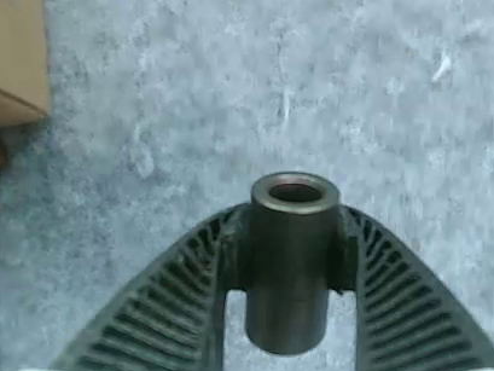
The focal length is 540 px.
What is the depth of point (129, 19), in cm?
20.8
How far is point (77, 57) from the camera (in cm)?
20.6
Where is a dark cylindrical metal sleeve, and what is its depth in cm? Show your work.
Pixel: (292, 215)
Opposite edges: (281, 353), (297, 173)
Apparent size = √((297 - 281)² + (353 - 173)²) = 181 px
Real size ≈ 3.9 cm
Depth = focal length · real size / apparent size = 540 · 3.9 / 181 = 11.6 cm
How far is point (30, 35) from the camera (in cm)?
19.5
